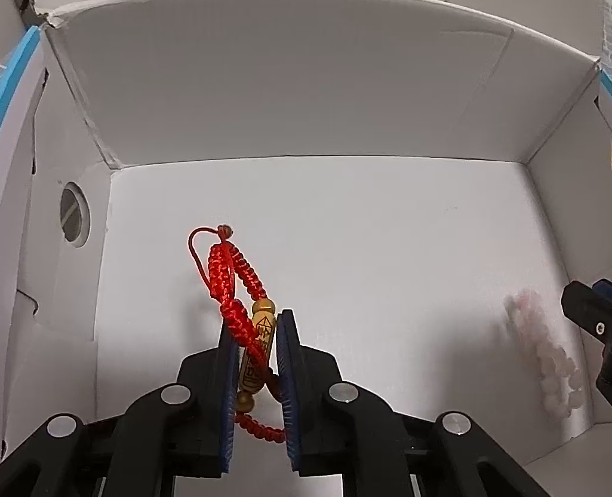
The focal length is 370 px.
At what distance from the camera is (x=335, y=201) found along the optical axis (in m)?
0.23

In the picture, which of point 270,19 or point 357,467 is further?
point 270,19

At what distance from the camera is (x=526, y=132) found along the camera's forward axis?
0.772 ft

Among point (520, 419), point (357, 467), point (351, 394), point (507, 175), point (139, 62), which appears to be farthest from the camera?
point (507, 175)

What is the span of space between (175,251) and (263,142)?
3.35 inches

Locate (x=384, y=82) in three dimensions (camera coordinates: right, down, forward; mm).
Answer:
(46, -91, 186)

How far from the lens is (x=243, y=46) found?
153mm

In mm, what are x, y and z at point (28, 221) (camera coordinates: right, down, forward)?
(-106, -10, 113)

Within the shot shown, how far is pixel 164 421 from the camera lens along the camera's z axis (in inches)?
2.47

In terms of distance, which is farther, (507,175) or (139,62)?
(507,175)

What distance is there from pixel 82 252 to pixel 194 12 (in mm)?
132

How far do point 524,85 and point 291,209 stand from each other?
17.6 cm

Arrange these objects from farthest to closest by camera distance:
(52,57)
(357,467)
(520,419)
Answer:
(520,419) > (52,57) > (357,467)

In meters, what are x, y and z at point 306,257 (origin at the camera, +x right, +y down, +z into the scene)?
(0.000, 0.005, 0.209)

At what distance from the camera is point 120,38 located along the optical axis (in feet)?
0.43

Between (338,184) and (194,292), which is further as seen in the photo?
(338,184)

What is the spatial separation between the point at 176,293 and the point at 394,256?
5.05 inches

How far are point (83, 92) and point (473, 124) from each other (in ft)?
0.79

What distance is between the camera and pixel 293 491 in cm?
15.7

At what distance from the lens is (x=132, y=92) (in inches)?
6.40

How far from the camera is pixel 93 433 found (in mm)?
61

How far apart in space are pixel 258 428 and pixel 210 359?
1.54 inches

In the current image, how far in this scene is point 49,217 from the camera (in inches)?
5.17
